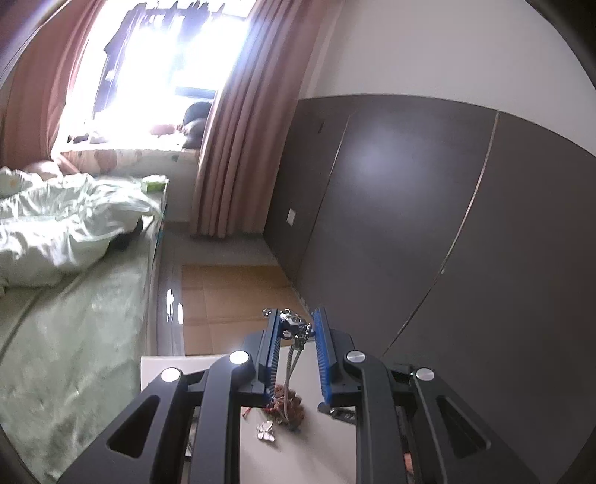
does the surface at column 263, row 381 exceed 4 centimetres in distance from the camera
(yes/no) Yes.
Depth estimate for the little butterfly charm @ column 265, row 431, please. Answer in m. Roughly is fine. Roughly 0.31 metres.
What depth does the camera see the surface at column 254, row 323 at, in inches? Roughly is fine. About 44 inches from the camera.
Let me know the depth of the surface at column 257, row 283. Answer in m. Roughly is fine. It's about 1.41 metres away.
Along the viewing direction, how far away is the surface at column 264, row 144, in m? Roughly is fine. That's 1.48 metres.
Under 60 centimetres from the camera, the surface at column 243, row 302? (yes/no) No.
